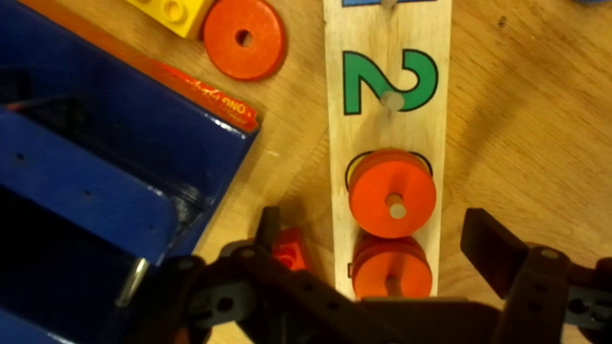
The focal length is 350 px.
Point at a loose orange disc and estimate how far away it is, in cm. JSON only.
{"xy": [263, 40], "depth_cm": 15.6}
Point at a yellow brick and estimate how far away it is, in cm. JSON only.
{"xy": [179, 15], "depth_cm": 14.5}
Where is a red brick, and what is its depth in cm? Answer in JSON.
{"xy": [289, 246], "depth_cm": 17.4}
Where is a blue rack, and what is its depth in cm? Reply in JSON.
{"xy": [158, 110], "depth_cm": 14.4}
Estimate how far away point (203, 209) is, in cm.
15.1
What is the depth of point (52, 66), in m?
0.142
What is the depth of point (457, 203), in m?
0.181
